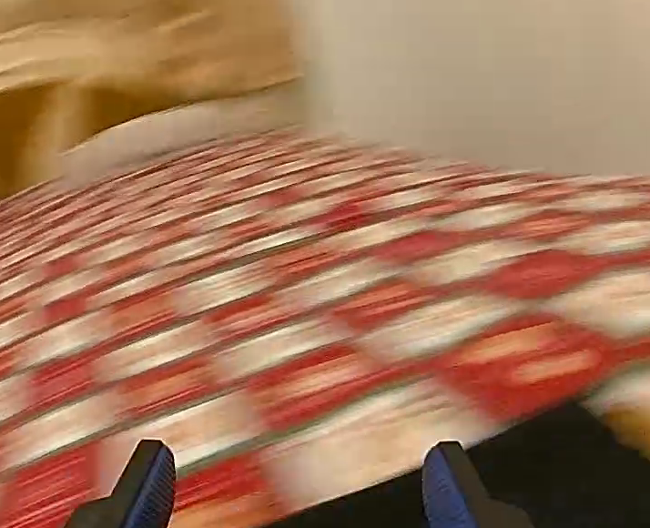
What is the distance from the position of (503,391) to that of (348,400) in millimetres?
93

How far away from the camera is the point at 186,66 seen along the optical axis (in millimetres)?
1894

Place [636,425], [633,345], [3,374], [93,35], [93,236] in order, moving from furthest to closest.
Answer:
[93,35] > [93,236] > [3,374] > [633,345] > [636,425]

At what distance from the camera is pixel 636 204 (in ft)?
1.534

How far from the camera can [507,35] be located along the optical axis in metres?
1.274

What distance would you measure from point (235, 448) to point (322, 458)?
5.8 cm

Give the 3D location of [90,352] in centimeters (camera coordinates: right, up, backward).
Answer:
(-22.1, -8.2, -48.9)

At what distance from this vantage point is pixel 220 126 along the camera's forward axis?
5.941ft

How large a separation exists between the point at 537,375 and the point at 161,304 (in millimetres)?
398

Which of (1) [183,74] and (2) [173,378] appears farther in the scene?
(1) [183,74]

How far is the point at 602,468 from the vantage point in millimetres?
194

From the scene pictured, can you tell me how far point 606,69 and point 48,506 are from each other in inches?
49.62

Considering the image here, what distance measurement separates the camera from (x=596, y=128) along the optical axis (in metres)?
1.150

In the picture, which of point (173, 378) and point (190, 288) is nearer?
point (173, 378)

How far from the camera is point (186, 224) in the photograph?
2.722 ft

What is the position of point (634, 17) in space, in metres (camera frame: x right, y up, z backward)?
(0.654, 0.527, -0.961)

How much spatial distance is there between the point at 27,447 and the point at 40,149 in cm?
165.1

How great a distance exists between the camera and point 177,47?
1864mm

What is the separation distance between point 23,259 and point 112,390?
59.6cm

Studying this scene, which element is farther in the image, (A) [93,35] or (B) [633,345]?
(A) [93,35]

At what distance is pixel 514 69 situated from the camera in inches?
51.10

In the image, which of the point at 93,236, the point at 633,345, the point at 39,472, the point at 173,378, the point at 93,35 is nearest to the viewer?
the point at 633,345

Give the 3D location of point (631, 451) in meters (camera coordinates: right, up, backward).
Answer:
(0.129, -0.076, -0.198)
